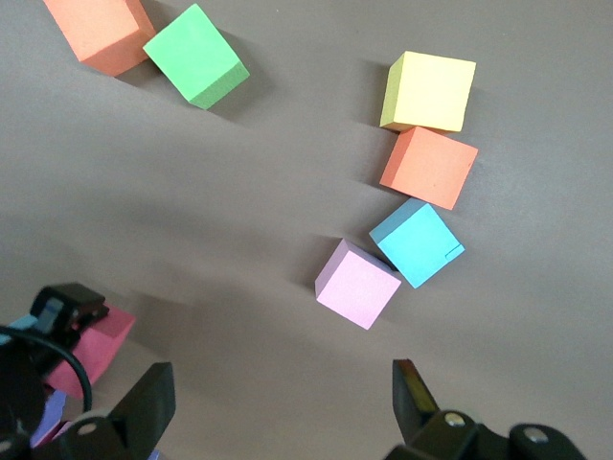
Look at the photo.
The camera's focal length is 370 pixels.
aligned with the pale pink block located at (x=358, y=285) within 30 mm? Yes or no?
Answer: No
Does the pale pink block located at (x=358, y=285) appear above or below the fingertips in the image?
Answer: Above
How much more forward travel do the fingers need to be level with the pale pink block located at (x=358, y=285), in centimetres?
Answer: 19.1 cm
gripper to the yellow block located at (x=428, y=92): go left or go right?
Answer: Right
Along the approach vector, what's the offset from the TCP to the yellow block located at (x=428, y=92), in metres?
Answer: 0.179 m
